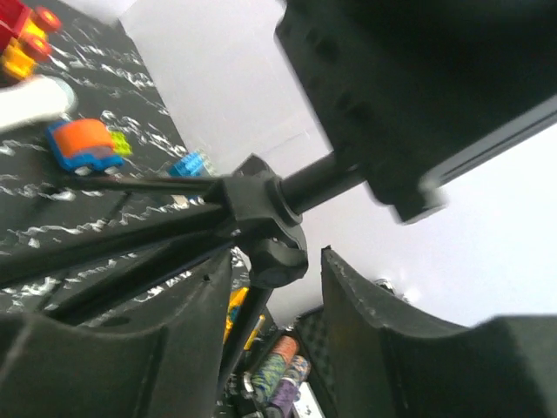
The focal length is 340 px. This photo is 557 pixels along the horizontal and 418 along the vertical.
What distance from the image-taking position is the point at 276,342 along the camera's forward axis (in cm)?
60.7

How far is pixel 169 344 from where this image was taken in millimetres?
66

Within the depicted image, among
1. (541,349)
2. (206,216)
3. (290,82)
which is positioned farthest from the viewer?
(290,82)

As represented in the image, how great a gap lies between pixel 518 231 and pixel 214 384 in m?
0.644

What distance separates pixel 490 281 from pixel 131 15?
0.886 m

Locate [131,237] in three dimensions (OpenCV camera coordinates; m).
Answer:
(-0.059, 0.010, 0.136)

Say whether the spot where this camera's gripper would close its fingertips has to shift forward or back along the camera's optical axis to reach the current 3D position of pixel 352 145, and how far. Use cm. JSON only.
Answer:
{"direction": "back", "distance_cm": 6.7}

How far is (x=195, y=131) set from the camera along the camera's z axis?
70.9cm

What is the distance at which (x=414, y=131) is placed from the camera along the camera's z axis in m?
0.068

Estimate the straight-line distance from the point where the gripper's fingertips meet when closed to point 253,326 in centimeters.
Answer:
6.1

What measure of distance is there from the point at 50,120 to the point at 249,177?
39.0cm

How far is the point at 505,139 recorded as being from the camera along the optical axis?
0.224ft

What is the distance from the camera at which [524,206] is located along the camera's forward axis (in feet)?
1.898

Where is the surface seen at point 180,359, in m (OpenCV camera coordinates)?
(-0.021, 0.032, 0.074)

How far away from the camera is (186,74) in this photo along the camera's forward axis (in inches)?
27.61

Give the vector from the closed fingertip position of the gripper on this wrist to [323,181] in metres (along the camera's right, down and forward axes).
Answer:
(0.021, -0.033, 0.003)

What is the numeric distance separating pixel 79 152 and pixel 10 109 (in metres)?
0.074

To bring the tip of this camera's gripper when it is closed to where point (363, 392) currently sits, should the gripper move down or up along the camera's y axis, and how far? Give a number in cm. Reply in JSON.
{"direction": "down", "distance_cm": 2.2}

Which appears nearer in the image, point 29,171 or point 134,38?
point 29,171

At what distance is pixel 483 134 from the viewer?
0.060 metres

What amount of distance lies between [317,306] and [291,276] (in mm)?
561

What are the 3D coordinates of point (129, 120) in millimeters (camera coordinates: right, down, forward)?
(-252, -155, 572)

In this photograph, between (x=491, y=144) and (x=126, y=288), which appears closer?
(x=491, y=144)

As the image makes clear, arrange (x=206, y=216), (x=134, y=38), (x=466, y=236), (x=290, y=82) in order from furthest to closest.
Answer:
1. (x=134, y=38)
2. (x=290, y=82)
3. (x=466, y=236)
4. (x=206, y=216)

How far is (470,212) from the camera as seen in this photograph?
0.602 metres

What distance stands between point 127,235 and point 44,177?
0.318 metres
